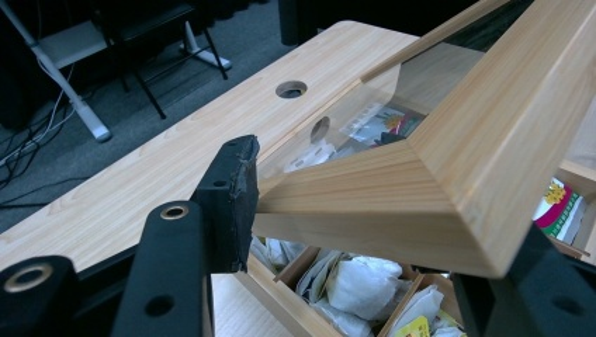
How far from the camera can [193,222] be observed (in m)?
0.073

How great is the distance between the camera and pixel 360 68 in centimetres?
50.1

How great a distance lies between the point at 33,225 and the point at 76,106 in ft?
5.435

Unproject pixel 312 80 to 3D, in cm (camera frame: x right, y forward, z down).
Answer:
(2.3, 49.1, -14.2)

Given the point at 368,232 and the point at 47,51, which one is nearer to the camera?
the point at 368,232

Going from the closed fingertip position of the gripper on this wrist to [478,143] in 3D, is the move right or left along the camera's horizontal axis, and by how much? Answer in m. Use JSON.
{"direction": "right", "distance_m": 0.032}

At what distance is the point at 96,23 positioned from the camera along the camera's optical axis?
1454mm

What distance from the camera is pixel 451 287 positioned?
19.1 cm

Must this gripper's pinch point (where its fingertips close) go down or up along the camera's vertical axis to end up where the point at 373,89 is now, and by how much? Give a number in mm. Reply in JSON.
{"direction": "up", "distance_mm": 82}

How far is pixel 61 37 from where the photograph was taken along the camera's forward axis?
4.980 ft

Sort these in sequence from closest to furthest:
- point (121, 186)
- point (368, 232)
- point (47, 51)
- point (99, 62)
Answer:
1. point (368, 232)
2. point (121, 186)
3. point (47, 51)
4. point (99, 62)

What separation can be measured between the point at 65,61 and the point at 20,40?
0.211 meters

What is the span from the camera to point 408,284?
0.660ft

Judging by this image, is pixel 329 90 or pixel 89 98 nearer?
pixel 329 90

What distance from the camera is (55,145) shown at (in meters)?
1.558

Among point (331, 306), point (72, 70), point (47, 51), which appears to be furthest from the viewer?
point (72, 70)

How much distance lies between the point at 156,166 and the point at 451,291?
35.6 centimetres

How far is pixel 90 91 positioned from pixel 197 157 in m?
1.892

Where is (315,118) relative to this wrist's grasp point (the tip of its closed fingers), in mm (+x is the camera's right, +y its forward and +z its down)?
(12, 188, -44)

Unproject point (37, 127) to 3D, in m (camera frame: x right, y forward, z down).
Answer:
(-1.434, 1.662, -0.230)

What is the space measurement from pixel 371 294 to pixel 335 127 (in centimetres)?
16.1

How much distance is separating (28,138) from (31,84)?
334mm

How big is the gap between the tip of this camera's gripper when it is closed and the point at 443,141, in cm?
4.7

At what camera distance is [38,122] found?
1.686m

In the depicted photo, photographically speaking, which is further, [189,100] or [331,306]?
[189,100]

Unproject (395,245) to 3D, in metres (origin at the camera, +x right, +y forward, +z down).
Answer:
(0.023, 0.070, 0.018)

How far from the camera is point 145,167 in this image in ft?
1.297
